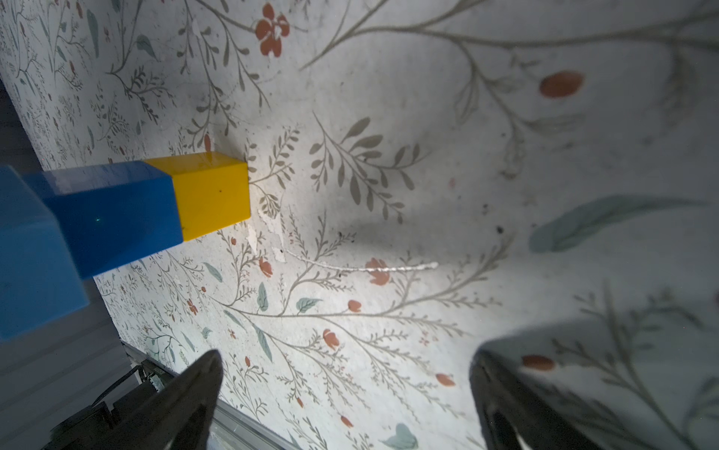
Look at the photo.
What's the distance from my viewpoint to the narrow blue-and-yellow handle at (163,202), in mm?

It's 112 millimetres away.

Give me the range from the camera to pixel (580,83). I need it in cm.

Close to 6.0 centimetres.

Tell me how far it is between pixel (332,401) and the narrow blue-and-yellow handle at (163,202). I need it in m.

Estimated: 0.144 metres.

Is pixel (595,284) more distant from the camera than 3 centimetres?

yes

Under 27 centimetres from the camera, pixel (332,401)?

yes

